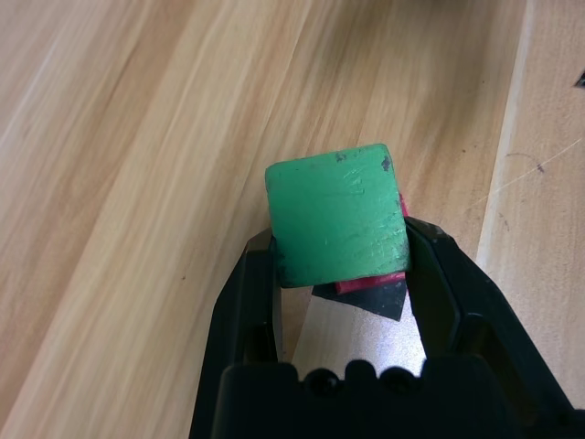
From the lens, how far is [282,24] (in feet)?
0.78

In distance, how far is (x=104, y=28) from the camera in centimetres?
24.5

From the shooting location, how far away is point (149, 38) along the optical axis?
0.24 metres

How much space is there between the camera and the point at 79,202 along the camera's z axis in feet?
0.72

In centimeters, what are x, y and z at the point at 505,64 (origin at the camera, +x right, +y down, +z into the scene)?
(13.1, -9.8, 22.1)

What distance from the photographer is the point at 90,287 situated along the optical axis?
0.21 m

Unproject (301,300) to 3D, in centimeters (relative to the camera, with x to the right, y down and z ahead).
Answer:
(0.5, 4.3, 19.7)

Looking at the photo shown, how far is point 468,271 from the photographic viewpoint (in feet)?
0.30

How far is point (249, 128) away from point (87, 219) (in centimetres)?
11.2

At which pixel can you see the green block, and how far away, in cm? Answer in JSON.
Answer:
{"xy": [337, 215], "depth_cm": 11.6}

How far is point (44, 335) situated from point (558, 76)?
337mm

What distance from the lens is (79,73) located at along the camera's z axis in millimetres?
238

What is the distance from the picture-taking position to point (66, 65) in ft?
0.79

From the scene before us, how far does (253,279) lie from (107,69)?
0.707 feet

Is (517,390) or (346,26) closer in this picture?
(517,390)

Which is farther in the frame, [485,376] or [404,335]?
[404,335]

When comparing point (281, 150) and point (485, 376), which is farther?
point (281, 150)
